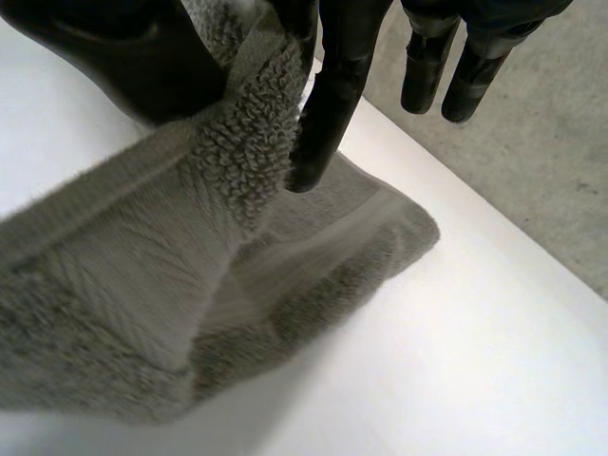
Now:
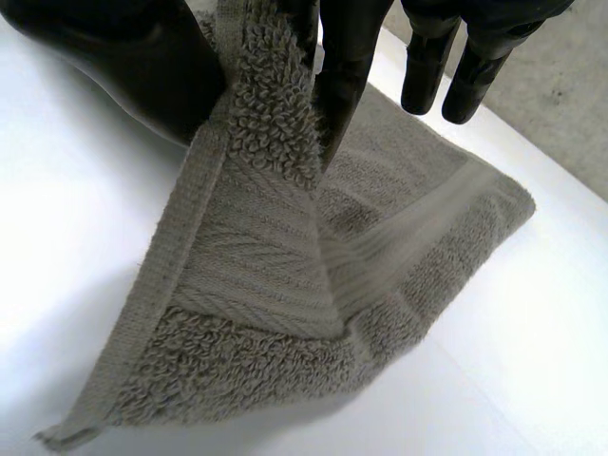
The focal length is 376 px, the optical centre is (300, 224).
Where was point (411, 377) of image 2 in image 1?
[290, 422]
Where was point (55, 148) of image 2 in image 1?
out of view
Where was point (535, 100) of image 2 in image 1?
[444, 124]
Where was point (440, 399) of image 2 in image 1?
[321, 443]
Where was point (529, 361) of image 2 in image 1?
[421, 388]
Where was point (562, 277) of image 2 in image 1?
[461, 297]
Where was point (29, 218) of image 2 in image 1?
out of view
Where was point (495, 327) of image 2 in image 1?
[388, 355]
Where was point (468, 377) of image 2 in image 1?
[354, 414]
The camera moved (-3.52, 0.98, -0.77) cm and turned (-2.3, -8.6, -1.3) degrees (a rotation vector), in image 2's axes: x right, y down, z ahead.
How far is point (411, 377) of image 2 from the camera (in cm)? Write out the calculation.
Same point in image 1: (290, 422)
Lens distortion: small
Without the rotation = (290, 422) rotated by (2.3, 8.6, 1.3) degrees = (342, 405)
Shift in x = 342 − 411 = -69 px
Pixels from centre = 342 − 300 = 42 px
Depth = (focal length × move right − pixels from centre × move ahead) / shift = (376 × (-3.52) − 42 × (-0.77)) / (-69) = (-1323.52 − (-32.34)) / (-69) = -1291.18 / (-69) = 18.7 cm
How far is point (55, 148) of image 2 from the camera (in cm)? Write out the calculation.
Same point in image 1: out of view, so can't triangulate
Estimated depth ≈ 18.1 cm
